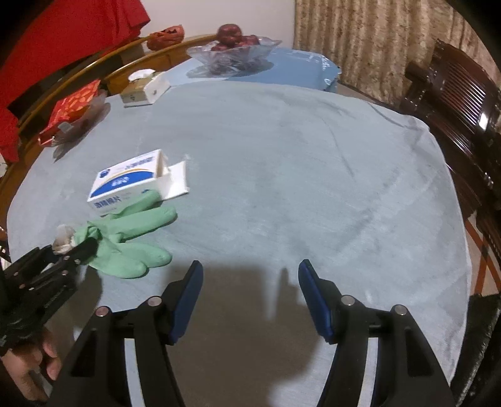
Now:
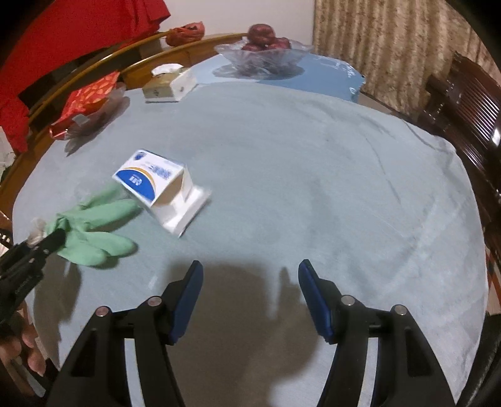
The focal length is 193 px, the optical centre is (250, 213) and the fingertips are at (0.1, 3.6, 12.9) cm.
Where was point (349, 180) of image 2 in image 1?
[299, 160]
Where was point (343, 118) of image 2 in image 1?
[299, 104]
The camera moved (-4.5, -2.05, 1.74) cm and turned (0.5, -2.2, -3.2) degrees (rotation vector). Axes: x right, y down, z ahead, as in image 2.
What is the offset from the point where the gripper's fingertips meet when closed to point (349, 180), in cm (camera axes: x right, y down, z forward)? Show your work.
Match in image 1: (299, 160)
Lens distortion: too large to triangulate
Depth by eye ≈ 19.7 cm
Right of the camera ≈ 11.3 cm
Down from the camera ≈ -3.7 cm
From the fingertips = (right, down, depth) - fingertips = (11.3, -3.7, 19.7) - (0.1, 3.6, 12.9) = (11.2, -7.3, 6.8) cm
If I closed now, would that point be between the fingertips? no
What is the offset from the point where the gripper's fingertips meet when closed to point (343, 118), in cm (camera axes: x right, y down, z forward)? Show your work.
Match in image 1: (299, 104)
Lens distortion: too large to triangulate
Depth by eye ≈ 25.4 cm
Right of the camera ≈ 14.8 cm
Down from the camera ≈ -15.1 cm
From the fingertips = (right, down, depth) - fingertips = (14.8, -15.1, 25.4) - (0.1, 3.6, 12.9) = (14.7, -18.7, 12.5) cm
If I closed now, would that point be between the fingertips? no
